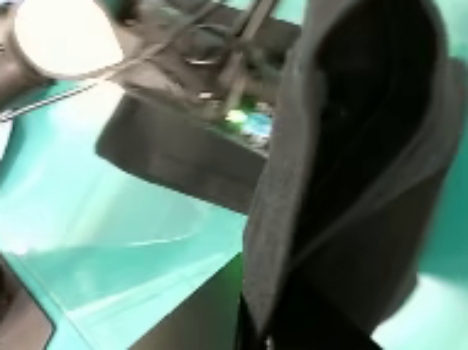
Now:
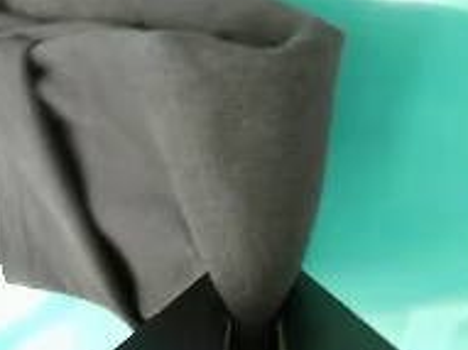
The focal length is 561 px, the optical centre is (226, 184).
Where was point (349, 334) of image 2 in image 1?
on the gripper
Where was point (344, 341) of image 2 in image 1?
on the gripper
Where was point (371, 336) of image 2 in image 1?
on the gripper
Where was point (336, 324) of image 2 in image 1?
on the gripper
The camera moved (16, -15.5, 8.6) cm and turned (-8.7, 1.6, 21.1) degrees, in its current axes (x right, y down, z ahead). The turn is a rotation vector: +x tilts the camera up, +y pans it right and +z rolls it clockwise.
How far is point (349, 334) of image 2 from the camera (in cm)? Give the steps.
In image 1: it moves with the camera, so can't triangulate
Estimated depth ≈ 11.6 cm
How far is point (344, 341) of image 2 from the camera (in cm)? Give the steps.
In image 1: it moves with the camera, so can't triangulate
Estimated depth ≈ 11.2 cm
